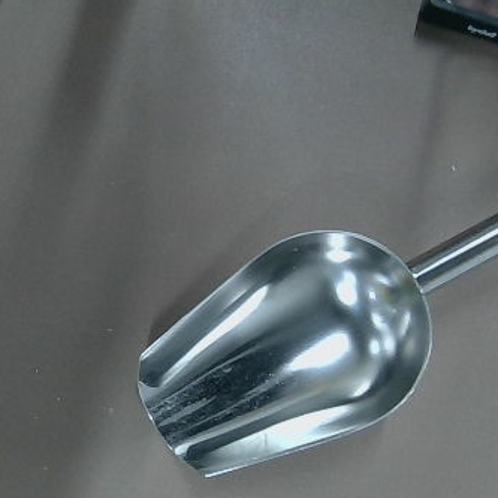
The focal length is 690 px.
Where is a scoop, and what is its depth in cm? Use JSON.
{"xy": [295, 350], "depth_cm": 34.4}
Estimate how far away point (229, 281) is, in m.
0.345
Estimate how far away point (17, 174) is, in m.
0.366
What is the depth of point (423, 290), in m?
0.342
